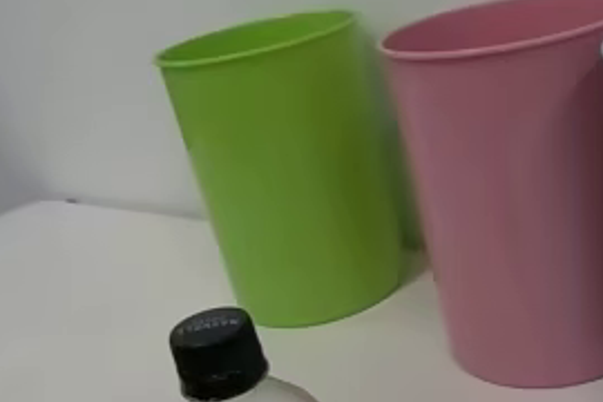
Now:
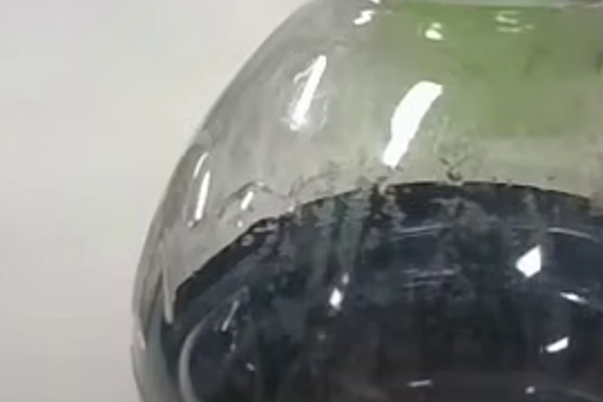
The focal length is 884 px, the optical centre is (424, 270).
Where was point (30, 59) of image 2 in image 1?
[1, 350]
